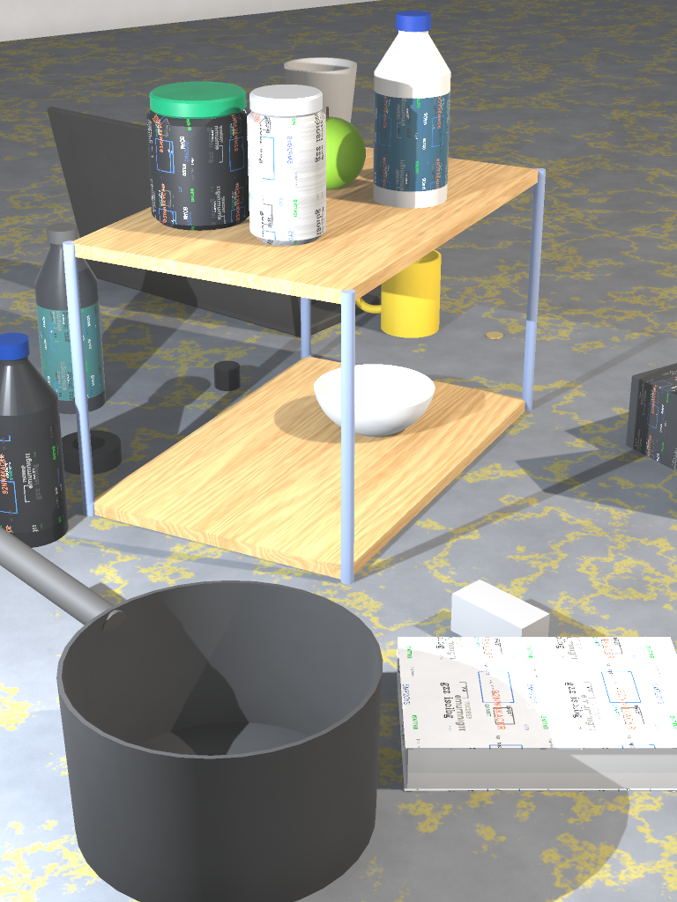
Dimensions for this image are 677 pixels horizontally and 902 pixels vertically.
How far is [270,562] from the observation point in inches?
51.39

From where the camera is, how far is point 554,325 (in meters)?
1.821

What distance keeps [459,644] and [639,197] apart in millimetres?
1349

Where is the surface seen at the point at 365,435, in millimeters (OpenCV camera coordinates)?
(26, -15, 1504)

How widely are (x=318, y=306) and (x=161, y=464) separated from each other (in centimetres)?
45.9

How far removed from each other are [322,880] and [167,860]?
98 millimetres

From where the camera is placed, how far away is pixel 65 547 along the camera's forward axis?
132.9 cm

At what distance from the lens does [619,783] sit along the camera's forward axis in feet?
3.359

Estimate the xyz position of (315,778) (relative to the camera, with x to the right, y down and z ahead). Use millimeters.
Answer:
(-14, 189, 897)

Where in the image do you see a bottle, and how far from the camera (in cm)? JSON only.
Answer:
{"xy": [59, 328], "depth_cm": 154.7}

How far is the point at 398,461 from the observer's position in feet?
4.785

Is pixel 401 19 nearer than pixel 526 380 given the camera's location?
Yes

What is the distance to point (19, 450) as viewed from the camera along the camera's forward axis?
50.73 inches

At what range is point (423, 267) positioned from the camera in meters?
1.751

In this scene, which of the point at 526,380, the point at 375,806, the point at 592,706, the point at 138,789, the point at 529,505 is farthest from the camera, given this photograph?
the point at 526,380

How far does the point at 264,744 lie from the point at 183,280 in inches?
35.73

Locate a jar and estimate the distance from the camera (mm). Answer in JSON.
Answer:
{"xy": [286, 164], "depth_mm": 1237}

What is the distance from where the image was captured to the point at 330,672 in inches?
40.96

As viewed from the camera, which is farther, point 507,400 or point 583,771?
point 507,400
